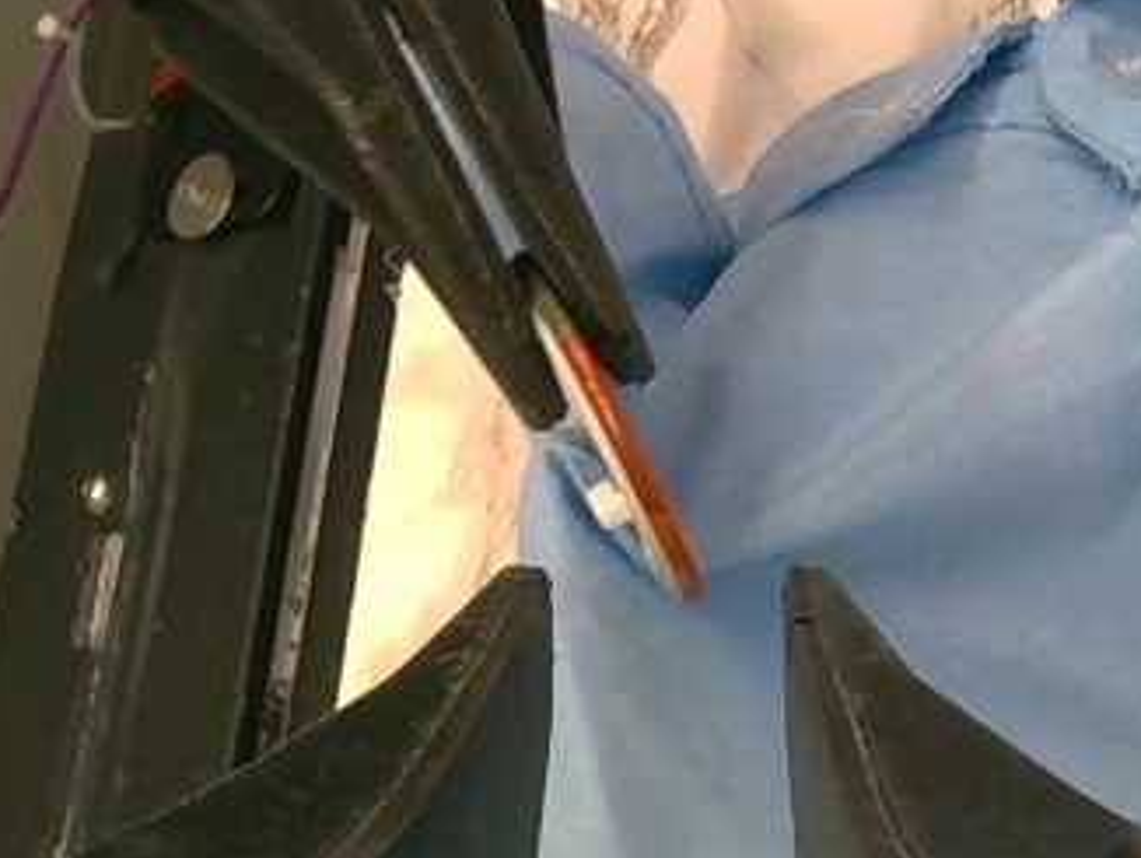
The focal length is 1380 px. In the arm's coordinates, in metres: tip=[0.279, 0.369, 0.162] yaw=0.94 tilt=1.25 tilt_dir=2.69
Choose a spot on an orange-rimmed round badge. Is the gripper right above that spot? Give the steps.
Orange-rimmed round badge: at (628, 499)
Going straight down, the gripper lands at: (1042, 734)
Offset right in the image: about 0.001 m
Offset up in the image: about 0.008 m
Image right, in the arm's axes = (cos(yaw), sin(yaw)) = (cos(0.94), sin(0.94)) = (0.590, 0.808)
Image up, in the arm's axes = (-sin(yaw), cos(yaw)) = (-0.808, 0.590)
Move = offset right * image right + offset up * image up = 0.001 * (0.590, 0.808) + 0.008 * (-0.808, 0.590) = (-0.006, 0.006) m
New position = tip + move = (0.279, 0.369) + (-0.006, 0.006) = (0.273, 0.375) m
Distance to move = sqrt((-0.006)^2 + 0.006^2) = 0.008 m
Lined up (within 0.02 m)? 0.008 < 0.02, so yes
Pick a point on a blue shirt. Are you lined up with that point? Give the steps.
Blue shirt: at (1072, 344)
Going straight down, the gripper lands at: (1042, 734)
Offset right in the image: about 0.033 m
Offset up in the image: about 0.044 m
Image right, in the arm's axes = (cos(yaw), sin(yaw)) = (cos(0.94), sin(0.94)) = (0.590, 0.808)
Image up, in the arm's axes = (-sin(yaw), cos(yaw)) = (-0.808, 0.590)
Move = offset right * image right + offset up * image up = 0.033 * (0.590, 0.808) + 0.044 * (-0.808, 0.590) = (-0.016, 0.053) m
New position = tip + move = (0.279, 0.369) + (-0.016, 0.053) = (0.263, 0.422) m
Distance to move = sqrt((-0.016)^2 + 0.053^2) = 0.055 m
Lined up (within 0.02 m)? 0.055 >= 0.02, so no
